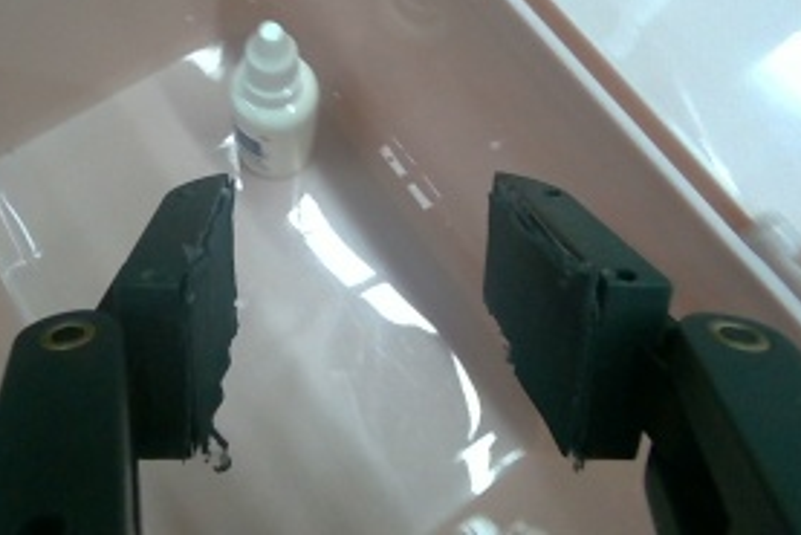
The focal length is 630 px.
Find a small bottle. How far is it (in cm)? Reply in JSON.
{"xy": [276, 108], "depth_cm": 20.3}
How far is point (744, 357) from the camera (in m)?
0.063
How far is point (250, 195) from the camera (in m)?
0.251
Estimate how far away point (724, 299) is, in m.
0.132
